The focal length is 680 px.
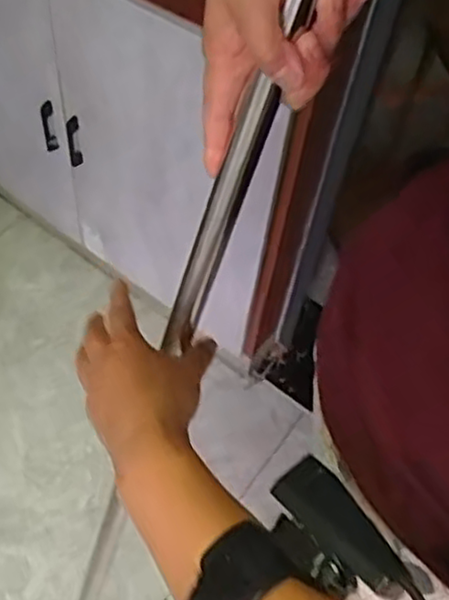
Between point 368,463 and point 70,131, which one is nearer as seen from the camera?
point 368,463

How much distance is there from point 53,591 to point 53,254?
716 mm

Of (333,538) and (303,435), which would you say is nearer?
(333,538)

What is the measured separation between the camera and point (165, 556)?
1.215 ft

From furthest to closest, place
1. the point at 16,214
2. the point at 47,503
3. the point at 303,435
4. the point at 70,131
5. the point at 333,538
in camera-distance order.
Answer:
the point at 16,214 → the point at 303,435 → the point at 47,503 → the point at 70,131 → the point at 333,538

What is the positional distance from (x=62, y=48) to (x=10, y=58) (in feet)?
1.12

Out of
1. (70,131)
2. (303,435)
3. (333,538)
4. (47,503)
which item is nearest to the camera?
(333,538)

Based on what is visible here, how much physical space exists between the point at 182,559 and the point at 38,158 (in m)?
1.25

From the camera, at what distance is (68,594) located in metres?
1.21

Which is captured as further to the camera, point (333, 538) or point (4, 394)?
point (4, 394)

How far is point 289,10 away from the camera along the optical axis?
34.8 centimetres

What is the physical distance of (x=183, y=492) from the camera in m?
0.38

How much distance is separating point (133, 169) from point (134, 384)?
76.2cm

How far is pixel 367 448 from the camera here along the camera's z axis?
1.287 ft

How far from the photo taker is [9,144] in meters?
1.45

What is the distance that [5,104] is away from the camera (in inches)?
53.18

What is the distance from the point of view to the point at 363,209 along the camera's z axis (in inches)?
62.46

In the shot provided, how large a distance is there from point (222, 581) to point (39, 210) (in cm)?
136.8

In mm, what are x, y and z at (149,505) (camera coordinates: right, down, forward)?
(-41, 109, 382)

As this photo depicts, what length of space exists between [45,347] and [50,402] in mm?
121

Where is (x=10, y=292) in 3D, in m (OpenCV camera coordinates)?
(-0.478, -0.015, 1.495)

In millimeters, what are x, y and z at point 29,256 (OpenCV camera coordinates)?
(-454, -101, 1555)

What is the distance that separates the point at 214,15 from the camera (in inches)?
14.12
